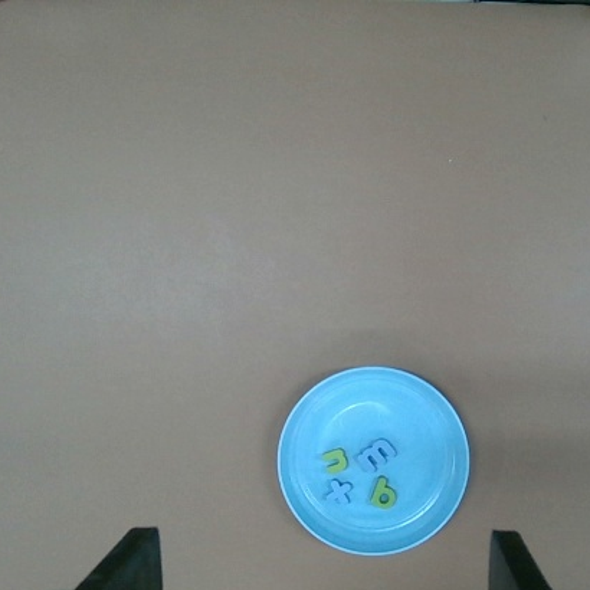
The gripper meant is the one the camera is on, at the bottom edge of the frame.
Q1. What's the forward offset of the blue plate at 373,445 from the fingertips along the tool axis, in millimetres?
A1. 430 millimetres

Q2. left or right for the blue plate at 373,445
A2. right

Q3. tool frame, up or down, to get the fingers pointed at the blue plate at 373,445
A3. down

